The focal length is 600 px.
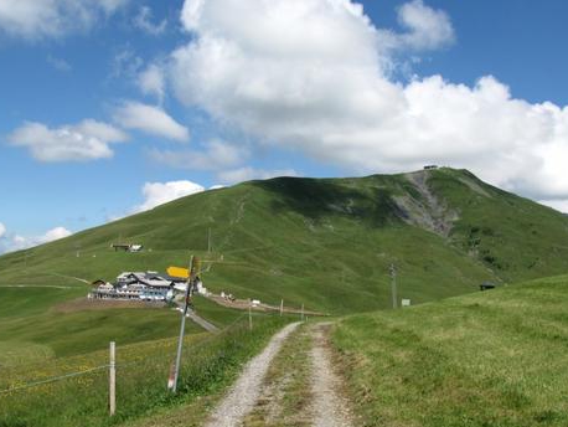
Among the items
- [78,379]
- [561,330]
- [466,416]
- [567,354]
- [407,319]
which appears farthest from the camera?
[407,319]

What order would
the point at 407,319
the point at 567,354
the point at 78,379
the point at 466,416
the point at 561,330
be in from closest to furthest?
the point at 466,416
the point at 567,354
the point at 561,330
the point at 78,379
the point at 407,319

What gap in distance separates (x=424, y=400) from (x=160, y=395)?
1189cm

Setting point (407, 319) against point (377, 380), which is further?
point (407, 319)

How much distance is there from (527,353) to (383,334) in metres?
16.6

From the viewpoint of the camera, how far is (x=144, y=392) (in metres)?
26.3

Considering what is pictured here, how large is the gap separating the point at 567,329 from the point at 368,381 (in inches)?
356

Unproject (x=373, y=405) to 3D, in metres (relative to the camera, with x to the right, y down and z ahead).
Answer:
(3.09, 6.60, 20.10)

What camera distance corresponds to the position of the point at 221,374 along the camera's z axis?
30.3m

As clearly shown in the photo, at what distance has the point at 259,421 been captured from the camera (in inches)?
772

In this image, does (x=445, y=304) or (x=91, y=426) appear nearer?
(x=91, y=426)

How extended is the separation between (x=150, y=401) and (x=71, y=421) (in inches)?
123

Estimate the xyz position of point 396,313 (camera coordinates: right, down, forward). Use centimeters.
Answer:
(984, 877, 5139)

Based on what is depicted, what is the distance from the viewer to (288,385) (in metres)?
26.3

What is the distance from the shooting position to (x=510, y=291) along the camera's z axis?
44.8 metres

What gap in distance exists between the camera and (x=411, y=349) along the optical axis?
29.6 meters

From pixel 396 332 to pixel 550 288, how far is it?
1135 centimetres

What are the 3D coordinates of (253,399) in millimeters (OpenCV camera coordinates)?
(-1199, 7403, 23621)

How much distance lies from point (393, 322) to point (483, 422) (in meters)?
28.5

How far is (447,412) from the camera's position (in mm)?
17224

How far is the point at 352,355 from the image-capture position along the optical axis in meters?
33.1

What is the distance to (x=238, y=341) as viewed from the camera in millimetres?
43944
